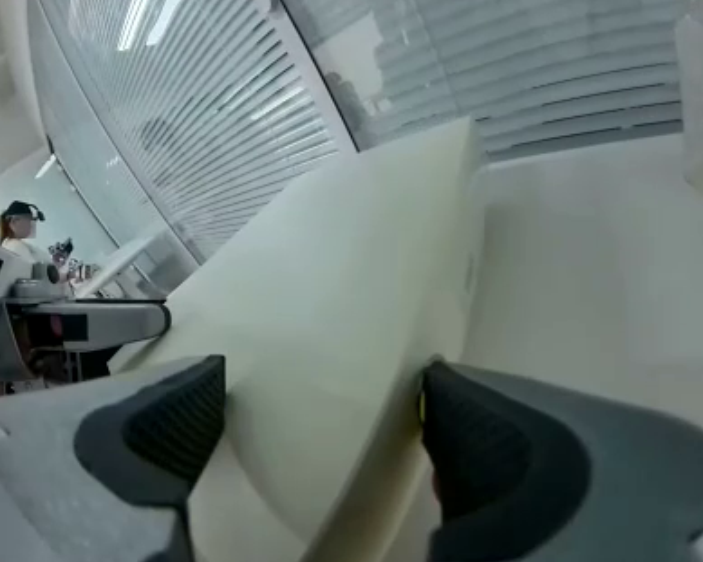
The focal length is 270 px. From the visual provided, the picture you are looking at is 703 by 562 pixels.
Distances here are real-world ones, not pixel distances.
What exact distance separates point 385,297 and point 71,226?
4.474m

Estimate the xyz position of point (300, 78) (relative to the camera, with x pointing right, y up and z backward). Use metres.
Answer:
(-0.073, 0.317, -0.351)

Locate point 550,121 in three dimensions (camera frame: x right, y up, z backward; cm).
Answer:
(24.9, 17.9, -26.4)

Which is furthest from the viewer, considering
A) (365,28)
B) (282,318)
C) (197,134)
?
(197,134)

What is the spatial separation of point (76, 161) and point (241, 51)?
2.433 meters

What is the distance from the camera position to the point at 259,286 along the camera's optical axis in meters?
0.140

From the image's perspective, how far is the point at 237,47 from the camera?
0.342 m

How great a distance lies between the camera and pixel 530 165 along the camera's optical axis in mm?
290

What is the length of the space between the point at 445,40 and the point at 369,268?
32.0 cm

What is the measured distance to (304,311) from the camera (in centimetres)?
11.9

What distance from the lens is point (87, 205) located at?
101.52 inches

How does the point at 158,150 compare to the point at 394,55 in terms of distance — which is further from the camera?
the point at 158,150

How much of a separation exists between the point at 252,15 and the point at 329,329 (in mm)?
491

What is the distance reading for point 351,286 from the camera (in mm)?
118

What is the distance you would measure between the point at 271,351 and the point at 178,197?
3.327 feet

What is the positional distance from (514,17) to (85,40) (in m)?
1.240

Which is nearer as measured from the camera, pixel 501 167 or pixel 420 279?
pixel 420 279

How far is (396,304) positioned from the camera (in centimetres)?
10.6

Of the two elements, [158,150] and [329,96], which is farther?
[158,150]

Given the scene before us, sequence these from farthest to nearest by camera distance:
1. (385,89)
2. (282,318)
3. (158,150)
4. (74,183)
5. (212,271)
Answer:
1. (74,183)
2. (158,150)
3. (385,89)
4. (212,271)
5. (282,318)

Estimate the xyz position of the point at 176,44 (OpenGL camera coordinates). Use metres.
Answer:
(-0.365, 0.497, -0.372)

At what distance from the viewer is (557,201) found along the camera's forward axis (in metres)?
0.233

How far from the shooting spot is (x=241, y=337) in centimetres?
12.2
